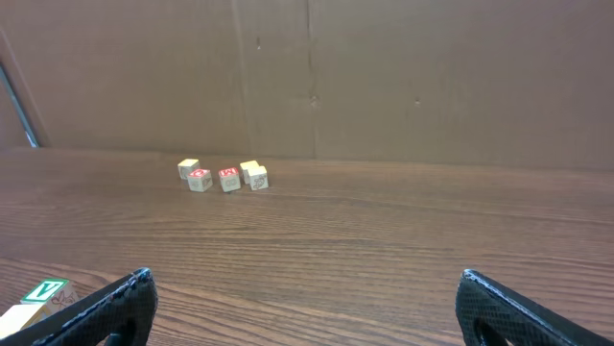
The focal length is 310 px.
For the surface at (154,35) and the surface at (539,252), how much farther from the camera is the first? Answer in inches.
11.2 inches.

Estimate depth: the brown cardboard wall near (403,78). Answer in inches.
21.6 inches.

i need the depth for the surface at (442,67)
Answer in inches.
20.6 inches.

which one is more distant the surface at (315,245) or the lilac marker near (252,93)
Not found.

